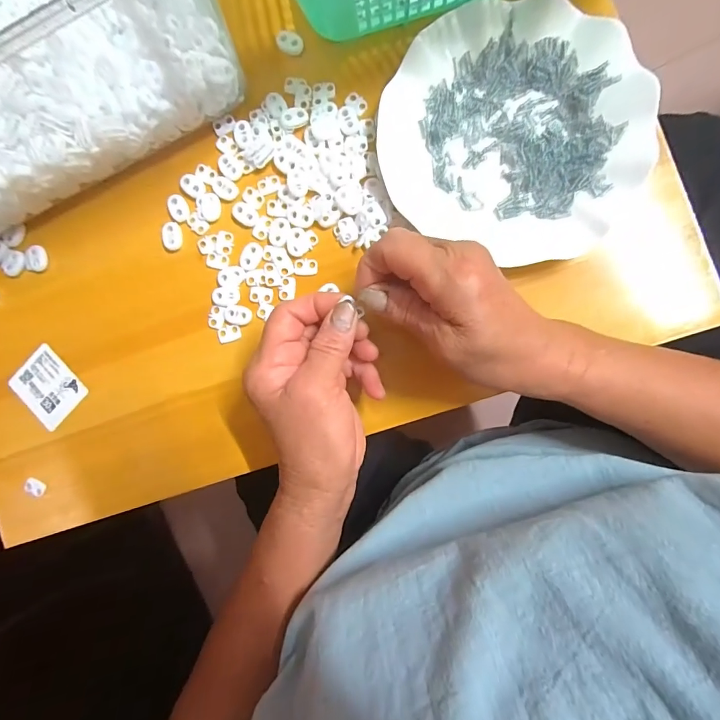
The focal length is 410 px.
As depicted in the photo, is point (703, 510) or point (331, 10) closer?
point (703, 510)

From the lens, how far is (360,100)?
317mm

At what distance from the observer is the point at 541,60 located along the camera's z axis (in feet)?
0.950

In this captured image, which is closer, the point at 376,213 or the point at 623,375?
the point at 623,375

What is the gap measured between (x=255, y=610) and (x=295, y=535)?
0.065 m

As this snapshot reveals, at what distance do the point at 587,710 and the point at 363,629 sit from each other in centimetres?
10.0

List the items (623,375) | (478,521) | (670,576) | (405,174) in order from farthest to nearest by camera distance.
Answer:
(405,174), (478,521), (623,375), (670,576)

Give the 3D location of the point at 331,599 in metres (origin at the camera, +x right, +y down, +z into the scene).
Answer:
(-0.016, 0.133, 0.226)

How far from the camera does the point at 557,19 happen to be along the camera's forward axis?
282 millimetres

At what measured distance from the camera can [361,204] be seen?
0.308 metres

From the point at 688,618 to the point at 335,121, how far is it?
14.03 inches

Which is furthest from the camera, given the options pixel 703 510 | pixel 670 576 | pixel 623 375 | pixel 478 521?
pixel 478 521

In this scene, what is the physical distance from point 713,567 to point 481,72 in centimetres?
32.9

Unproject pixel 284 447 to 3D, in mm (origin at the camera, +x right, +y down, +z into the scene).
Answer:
(-44, 51, 236)

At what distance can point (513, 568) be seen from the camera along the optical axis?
0.195 meters

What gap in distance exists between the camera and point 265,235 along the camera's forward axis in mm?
324

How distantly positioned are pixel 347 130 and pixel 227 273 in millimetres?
146

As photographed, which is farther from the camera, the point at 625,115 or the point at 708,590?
the point at 625,115

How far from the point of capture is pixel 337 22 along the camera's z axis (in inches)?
11.42

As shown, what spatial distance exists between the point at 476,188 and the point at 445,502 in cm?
22.6

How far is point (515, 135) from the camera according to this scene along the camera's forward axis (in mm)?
297

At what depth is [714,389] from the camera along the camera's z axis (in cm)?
23.3

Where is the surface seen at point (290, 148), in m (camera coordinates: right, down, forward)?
(-0.054, -0.166, 0.318)
